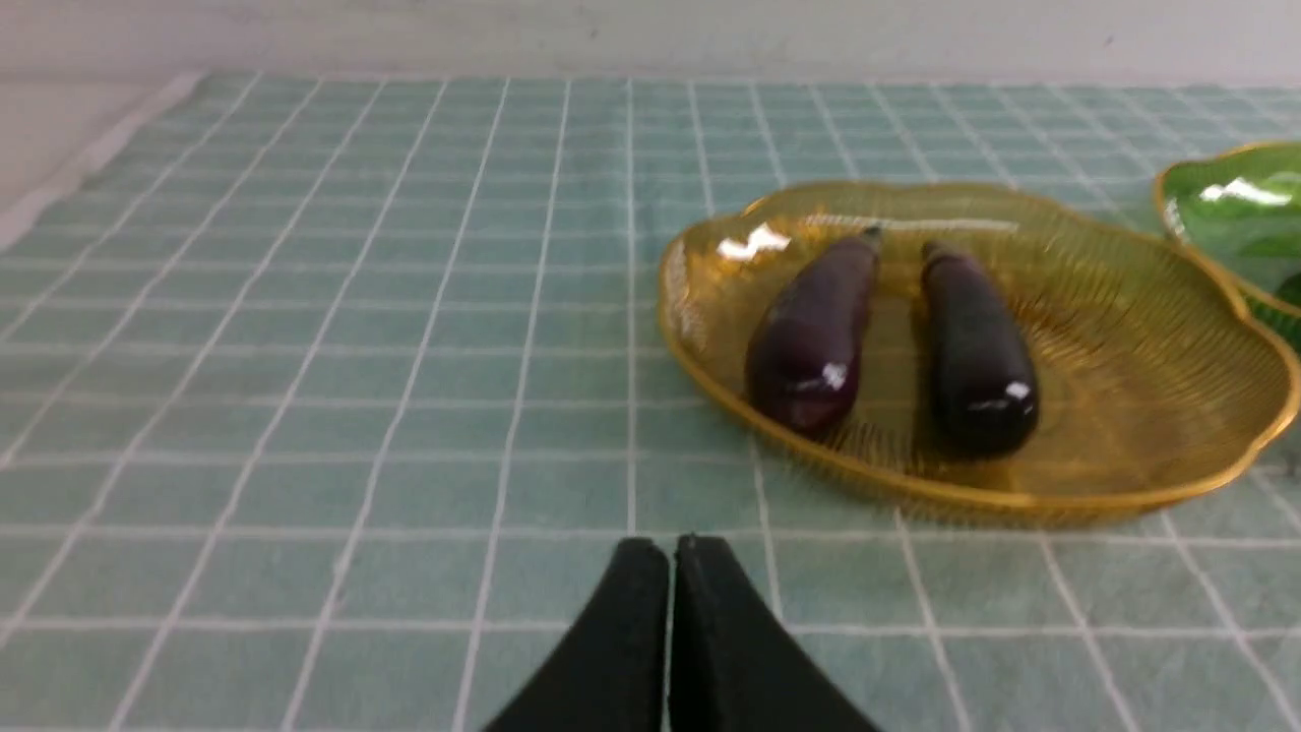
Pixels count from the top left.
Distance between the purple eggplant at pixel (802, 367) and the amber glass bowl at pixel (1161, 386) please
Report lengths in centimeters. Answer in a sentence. The distance is about 17.1 cm.
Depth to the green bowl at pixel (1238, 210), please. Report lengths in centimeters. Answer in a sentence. That's 50.3 cm.
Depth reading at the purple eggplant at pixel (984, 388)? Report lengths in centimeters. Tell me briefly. 32.8 cm from the camera.
